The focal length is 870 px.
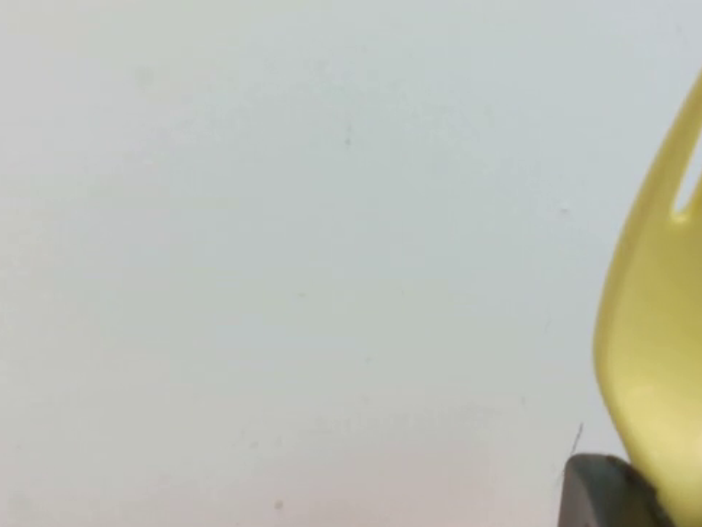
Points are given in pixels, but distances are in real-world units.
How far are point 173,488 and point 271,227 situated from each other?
77 mm

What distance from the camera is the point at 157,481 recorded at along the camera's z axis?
232 millimetres

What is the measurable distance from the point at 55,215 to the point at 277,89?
61mm

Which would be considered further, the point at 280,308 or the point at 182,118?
the point at 280,308

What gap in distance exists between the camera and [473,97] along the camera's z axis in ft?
0.813

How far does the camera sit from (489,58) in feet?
0.810

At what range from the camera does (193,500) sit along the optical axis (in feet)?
0.789

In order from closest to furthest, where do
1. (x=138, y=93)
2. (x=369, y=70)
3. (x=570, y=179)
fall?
(x=138, y=93) → (x=369, y=70) → (x=570, y=179)

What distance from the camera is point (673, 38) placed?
0.937 ft

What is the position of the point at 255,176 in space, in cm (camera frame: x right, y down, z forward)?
(-2.4, -2.2, 21.8)

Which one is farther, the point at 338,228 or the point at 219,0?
the point at 338,228

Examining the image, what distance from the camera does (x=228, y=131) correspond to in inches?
8.31

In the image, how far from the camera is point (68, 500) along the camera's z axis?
0.219m

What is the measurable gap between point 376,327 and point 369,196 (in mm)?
40

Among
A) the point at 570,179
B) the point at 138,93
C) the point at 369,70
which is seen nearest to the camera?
the point at 138,93

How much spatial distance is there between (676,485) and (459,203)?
0.156 metres

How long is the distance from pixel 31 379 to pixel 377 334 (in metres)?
0.098

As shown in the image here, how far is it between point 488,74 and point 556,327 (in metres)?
0.095

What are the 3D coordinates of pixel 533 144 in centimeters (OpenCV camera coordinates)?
(5.4, -3.5, 26.5)

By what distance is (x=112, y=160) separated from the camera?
0.198m

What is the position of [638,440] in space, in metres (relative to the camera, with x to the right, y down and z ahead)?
(0.035, 0.022, 0.108)

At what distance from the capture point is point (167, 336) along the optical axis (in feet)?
0.712

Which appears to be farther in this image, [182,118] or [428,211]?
[428,211]
